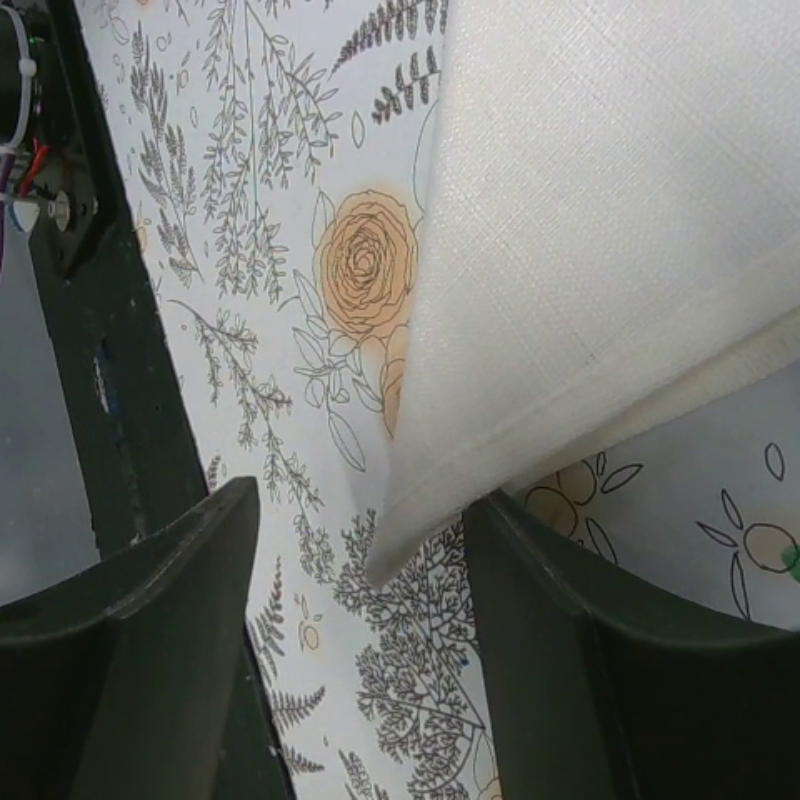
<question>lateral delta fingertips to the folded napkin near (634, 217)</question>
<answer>Right 1.9 inches</answer>
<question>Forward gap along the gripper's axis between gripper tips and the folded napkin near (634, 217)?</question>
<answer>0.7 inches</answer>
